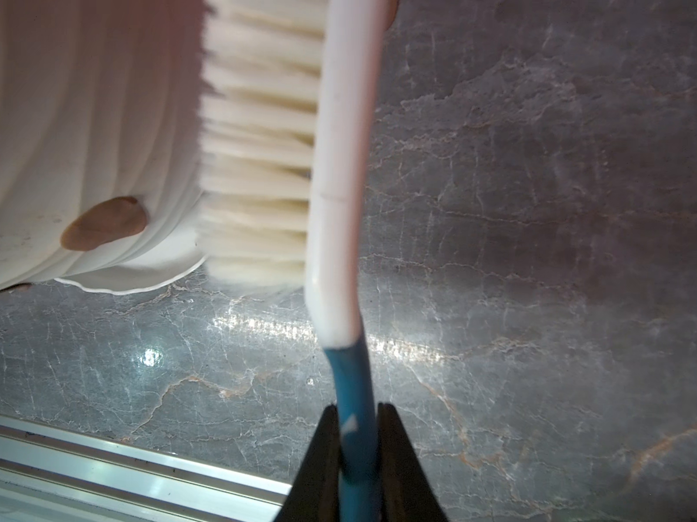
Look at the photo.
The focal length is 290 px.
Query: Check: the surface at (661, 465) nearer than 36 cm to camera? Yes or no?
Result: yes
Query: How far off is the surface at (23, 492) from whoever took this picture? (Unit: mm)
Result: 259 mm
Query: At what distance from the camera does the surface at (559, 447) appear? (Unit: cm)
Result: 18.8 cm
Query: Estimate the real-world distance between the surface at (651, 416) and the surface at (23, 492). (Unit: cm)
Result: 48.0 cm
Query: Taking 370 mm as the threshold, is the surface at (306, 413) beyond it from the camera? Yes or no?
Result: no
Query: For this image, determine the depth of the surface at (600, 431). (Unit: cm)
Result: 18.2 cm
